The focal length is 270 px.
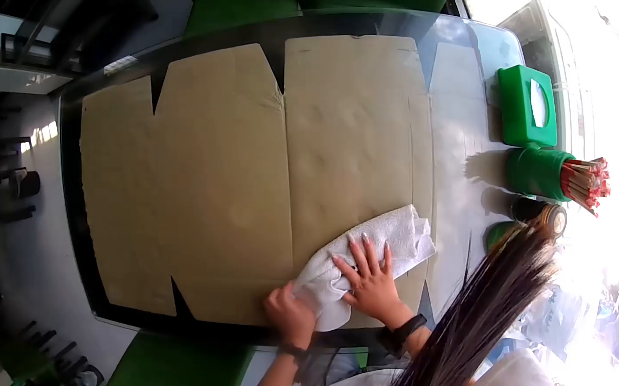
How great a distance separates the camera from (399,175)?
470 millimetres

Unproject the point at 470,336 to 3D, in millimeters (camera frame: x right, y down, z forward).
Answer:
(122, 101, 154)

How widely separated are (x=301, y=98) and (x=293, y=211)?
8.20 inches

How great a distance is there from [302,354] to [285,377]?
82 millimetres

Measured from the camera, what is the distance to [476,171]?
603 mm

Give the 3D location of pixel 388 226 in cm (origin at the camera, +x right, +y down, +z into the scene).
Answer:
(13.8, 5.7, 45.8)

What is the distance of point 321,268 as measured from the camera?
467mm

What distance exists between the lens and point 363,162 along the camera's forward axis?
47.0 cm

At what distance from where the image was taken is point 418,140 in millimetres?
461

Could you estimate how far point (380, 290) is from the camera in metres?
0.442

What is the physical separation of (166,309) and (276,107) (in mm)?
518

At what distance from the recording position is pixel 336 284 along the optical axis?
0.457 metres

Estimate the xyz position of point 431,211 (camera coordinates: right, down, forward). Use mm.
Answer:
(232, 30, 477)

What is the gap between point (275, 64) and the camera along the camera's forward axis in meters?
0.459

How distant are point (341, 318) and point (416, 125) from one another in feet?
1.289

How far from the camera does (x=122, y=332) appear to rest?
1.429m
